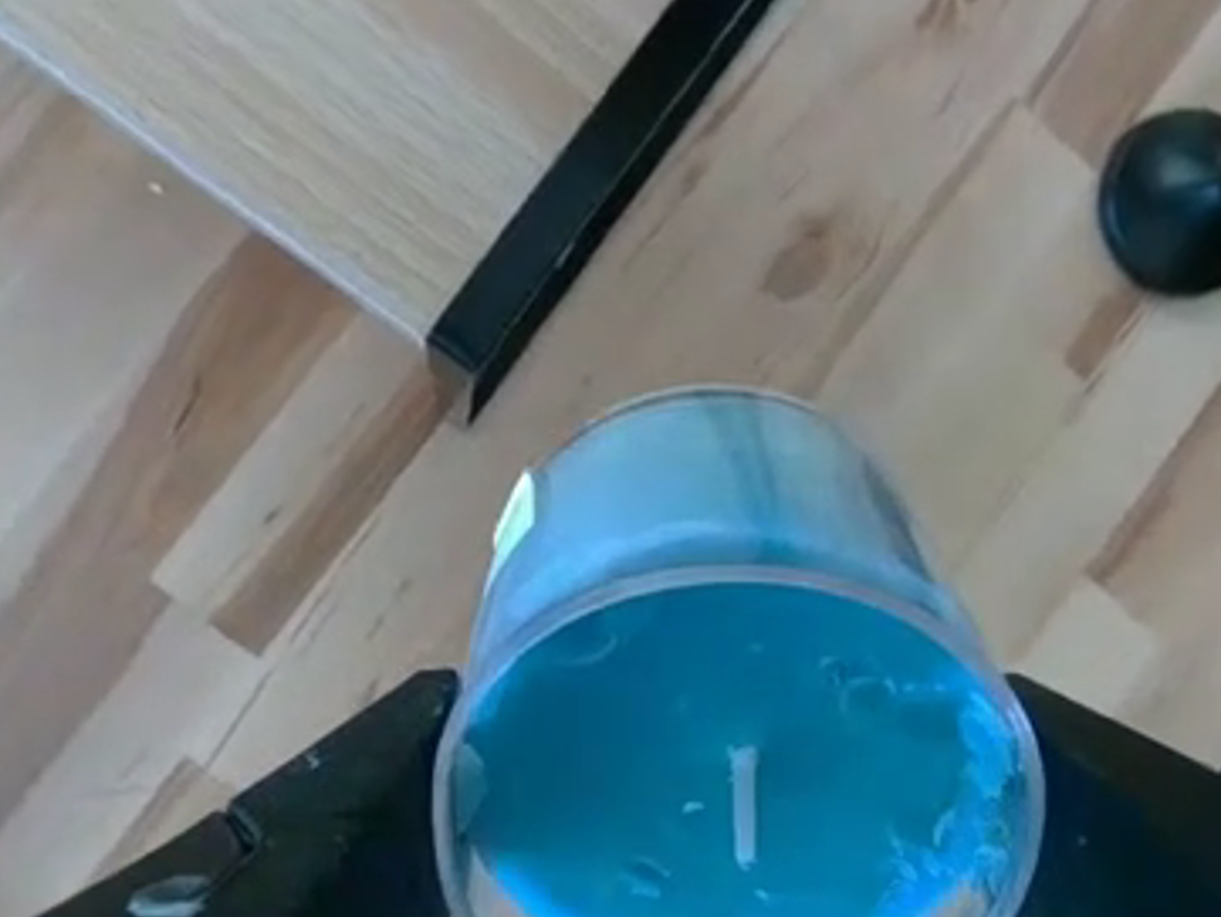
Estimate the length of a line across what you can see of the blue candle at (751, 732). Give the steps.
Physical span ~ 4.7 cm
Opposite edges: (468, 659), (1042, 807)
Apparent span = sqrt((1042 - 468)**2 + (807 - 659)**2) = 593 px
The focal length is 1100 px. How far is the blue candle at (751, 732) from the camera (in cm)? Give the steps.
Distance from the camera = focal length * physical span / apparent span = 1100 * 4.7 / 593 = 8.7 cm
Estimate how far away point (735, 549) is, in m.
0.083
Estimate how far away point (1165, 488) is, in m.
0.415
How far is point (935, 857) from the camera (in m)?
0.094
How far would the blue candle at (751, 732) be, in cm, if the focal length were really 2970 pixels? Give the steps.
Distance from the camera = focal length * physical span / apparent span = 2970 * 4.7 / 593 = 23.5 cm
